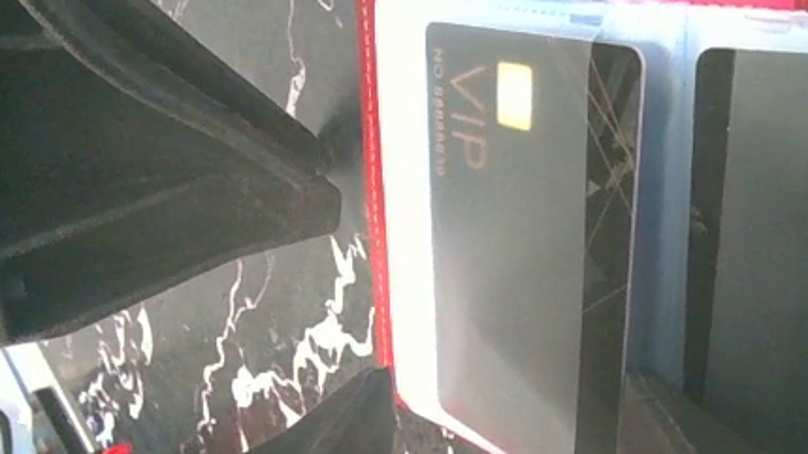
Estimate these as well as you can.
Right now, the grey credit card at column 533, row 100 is 0.050 m from the gripper tips.
